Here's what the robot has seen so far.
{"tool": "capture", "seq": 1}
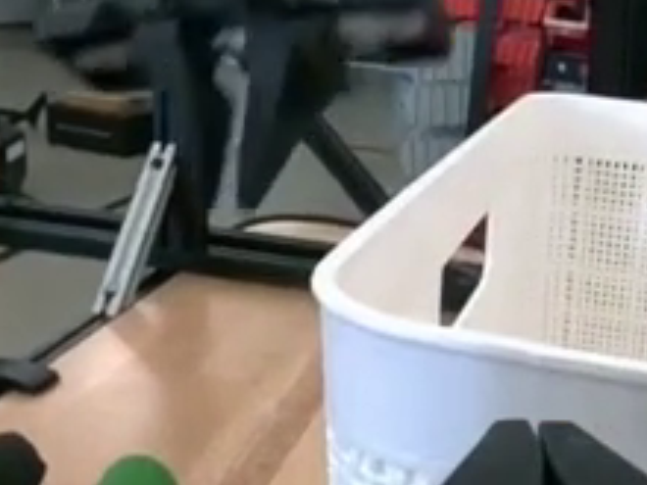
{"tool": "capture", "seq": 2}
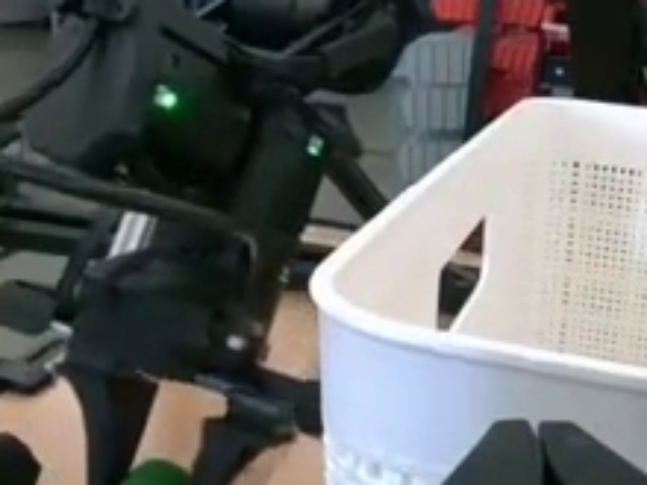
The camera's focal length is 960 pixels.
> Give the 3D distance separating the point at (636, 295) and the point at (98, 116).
23.4 cm
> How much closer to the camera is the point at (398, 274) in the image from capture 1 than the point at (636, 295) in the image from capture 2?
18.3 cm
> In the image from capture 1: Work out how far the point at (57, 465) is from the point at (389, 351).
40.6 cm
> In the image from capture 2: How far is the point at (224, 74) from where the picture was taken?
39.5 cm
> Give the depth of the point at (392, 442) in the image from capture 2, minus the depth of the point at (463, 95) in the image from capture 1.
-247.3 cm
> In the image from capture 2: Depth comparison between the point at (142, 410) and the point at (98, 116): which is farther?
The point at (142, 410)
